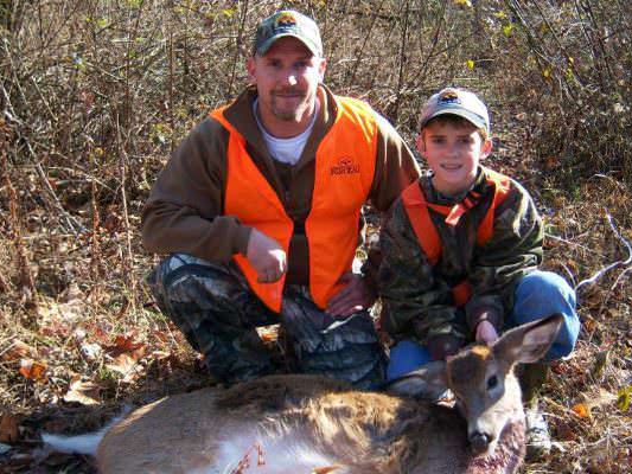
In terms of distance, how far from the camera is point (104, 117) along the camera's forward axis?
6502 millimetres

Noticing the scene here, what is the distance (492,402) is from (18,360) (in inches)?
101

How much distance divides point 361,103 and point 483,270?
1.19 m

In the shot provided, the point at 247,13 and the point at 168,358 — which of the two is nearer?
the point at 168,358

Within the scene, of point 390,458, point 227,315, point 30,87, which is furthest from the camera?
point 30,87

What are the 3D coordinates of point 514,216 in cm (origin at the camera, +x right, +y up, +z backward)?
(96, 10, -399)

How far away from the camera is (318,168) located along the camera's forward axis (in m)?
4.30

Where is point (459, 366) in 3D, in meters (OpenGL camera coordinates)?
(0.62, -0.56, -3.56)

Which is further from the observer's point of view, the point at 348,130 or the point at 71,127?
the point at 71,127

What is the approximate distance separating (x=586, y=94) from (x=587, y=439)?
3.54 m

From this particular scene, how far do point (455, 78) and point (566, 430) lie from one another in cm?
460

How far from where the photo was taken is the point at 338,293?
4491 mm

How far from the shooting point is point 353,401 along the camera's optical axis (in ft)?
12.1

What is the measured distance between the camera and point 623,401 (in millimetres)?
3928

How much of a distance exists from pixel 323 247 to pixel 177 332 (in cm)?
114

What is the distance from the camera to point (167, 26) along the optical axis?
6789 millimetres

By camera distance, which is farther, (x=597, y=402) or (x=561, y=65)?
(x=561, y=65)

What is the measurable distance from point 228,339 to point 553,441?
1716mm

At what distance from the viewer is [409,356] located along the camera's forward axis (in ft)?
13.9

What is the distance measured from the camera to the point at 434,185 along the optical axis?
4.10 meters

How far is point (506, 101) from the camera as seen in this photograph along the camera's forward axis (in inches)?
314

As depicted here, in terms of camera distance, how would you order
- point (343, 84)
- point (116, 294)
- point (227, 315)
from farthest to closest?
point (343, 84) > point (116, 294) > point (227, 315)

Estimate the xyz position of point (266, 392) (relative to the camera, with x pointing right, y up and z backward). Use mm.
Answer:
(-220, -690, -3668)
